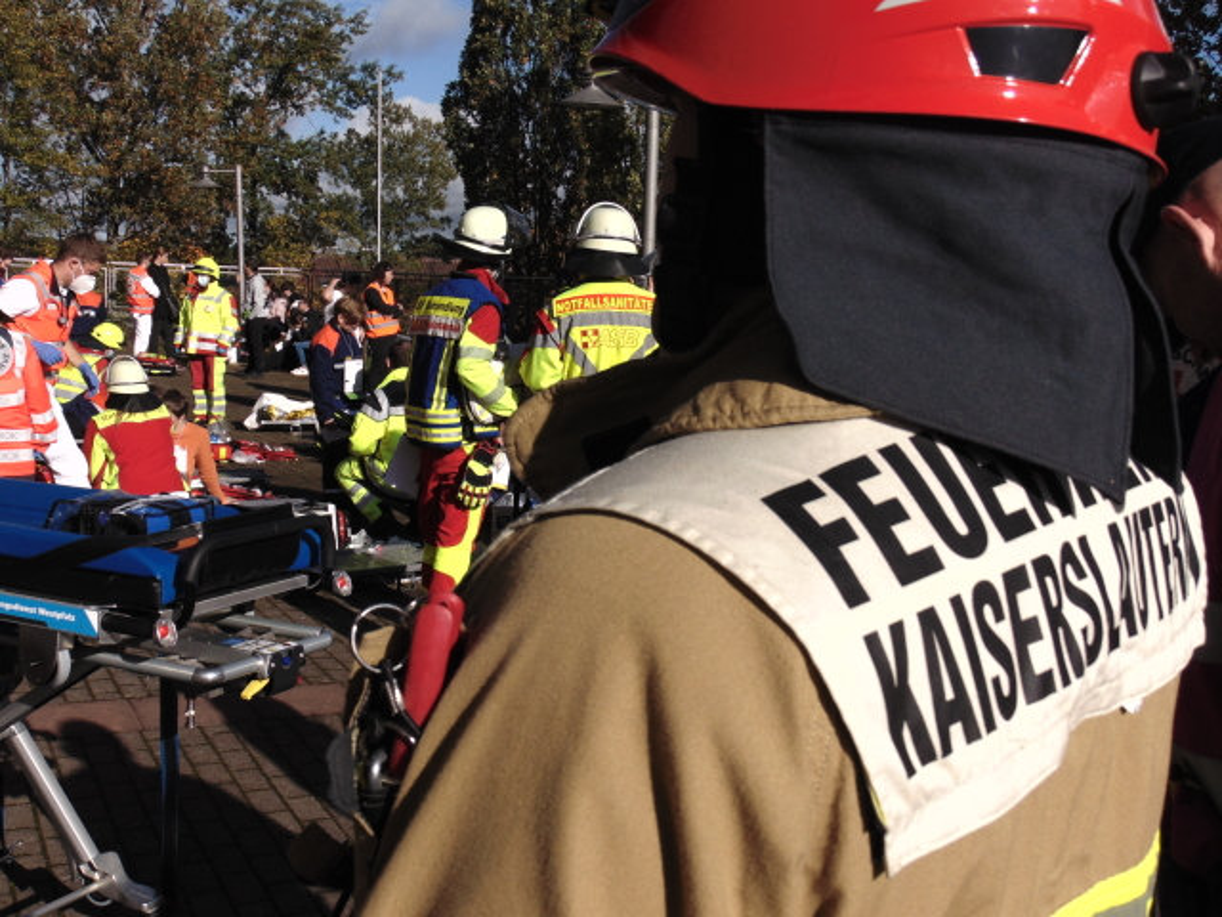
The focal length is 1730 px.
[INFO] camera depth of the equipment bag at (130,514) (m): 4.42
